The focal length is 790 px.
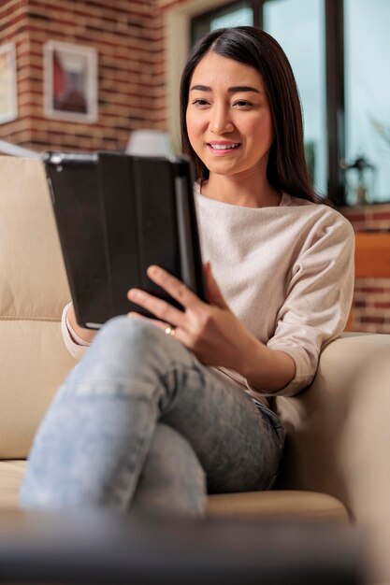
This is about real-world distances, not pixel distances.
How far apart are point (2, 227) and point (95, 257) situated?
1.90 ft

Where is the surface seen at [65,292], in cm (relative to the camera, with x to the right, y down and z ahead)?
(-27, 0, 163)

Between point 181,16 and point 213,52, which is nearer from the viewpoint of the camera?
point 213,52

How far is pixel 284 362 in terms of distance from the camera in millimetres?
1149

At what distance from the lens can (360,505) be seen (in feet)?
3.60

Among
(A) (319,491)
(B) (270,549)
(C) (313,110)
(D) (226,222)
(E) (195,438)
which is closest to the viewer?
(B) (270,549)

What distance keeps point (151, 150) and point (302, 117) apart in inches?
135

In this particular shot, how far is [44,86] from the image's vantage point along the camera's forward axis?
482 centimetres

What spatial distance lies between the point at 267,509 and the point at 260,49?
2.51 ft

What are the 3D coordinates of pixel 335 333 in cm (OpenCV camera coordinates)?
(23, 7, 128)

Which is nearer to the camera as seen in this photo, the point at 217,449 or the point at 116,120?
the point at 217,449

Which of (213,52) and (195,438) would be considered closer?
(195,438)

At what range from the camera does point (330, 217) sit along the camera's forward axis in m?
1.37

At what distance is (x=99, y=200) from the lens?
1.06 m

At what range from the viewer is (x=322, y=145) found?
4.40 metres

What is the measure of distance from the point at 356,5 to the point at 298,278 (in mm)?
3328

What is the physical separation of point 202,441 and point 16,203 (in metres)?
0.82

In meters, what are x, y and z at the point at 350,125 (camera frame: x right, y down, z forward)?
(0.85, -0.91, 4.29)

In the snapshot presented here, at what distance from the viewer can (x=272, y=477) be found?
121 cm

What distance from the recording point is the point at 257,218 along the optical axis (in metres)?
1.41

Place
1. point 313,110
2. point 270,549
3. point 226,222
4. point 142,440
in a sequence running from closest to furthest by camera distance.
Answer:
point 270,549, point 142,440, point 226,222, point 313,110

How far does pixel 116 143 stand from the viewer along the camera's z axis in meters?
5.13

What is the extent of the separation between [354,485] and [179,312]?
1.16 ft
